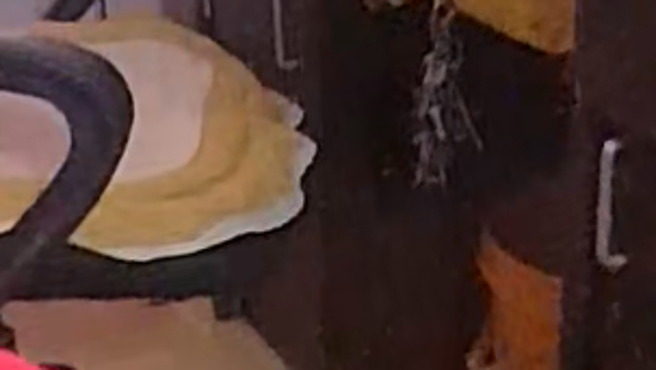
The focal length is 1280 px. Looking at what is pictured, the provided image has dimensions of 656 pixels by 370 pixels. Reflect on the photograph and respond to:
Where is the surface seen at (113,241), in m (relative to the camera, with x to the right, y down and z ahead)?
(-0.150, 0.039, 0.900)

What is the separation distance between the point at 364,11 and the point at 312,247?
325 millimetres

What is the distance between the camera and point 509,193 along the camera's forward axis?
1.22 m

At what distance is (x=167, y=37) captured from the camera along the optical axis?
4.227 feet

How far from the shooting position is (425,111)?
3.832 ft

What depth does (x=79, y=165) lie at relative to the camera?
86.3 cm

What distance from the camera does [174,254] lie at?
923 millimetres

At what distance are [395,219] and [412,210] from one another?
2.4cm

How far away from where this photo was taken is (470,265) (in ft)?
4.22

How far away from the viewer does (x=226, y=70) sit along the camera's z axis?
3.993ft

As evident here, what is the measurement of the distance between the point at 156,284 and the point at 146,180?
80mm

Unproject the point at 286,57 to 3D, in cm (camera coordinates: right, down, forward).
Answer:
(-4.5, -13.9, 138.3)

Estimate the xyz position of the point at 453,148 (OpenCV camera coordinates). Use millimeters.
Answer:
(117, -35, 1189)

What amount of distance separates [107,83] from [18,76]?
57 millimetres

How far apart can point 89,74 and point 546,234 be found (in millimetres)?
555

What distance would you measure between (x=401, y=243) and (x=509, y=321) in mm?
132

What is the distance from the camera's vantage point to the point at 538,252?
123.8 cm

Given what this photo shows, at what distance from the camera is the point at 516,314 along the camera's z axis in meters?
1.27
